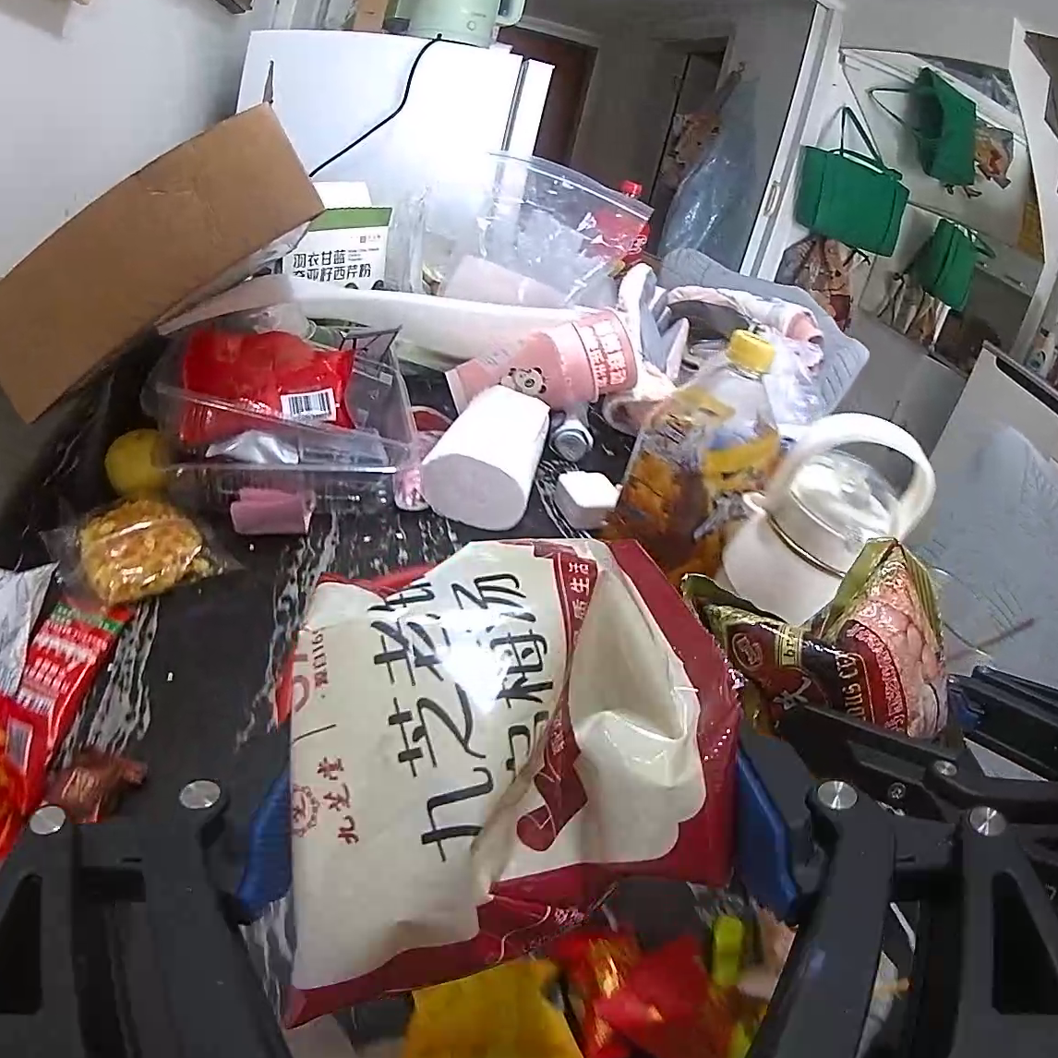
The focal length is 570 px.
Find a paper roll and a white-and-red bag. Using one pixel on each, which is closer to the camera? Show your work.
Paper roll: pixel (481, 462), depth: about 40.0 cm
White-and-red bag: pixel (512, 725), depth: about 8.3 cm
Comparison: 8.3 < 40.0
Answer: white-and-red bag
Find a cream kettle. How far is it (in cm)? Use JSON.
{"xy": [825, 500], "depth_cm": 26.7}
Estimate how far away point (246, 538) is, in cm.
36.7
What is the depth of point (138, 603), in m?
0.298
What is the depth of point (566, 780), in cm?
8.7
